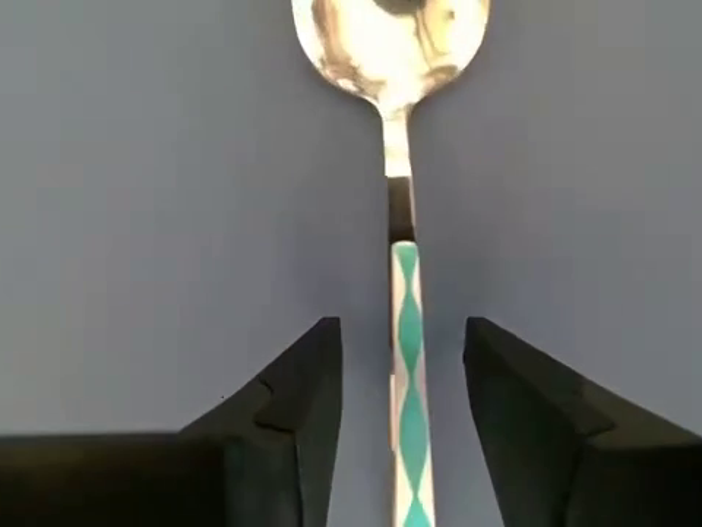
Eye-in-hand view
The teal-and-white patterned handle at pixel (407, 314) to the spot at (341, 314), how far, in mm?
18 millimeters
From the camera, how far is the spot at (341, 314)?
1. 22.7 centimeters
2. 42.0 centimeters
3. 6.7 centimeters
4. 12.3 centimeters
4
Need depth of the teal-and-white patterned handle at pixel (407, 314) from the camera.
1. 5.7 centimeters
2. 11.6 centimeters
2
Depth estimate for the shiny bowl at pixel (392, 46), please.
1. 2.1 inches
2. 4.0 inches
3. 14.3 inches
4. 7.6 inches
2
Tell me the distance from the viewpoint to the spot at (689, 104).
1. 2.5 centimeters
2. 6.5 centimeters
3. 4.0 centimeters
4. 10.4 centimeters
4
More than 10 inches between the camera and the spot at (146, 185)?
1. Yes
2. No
2
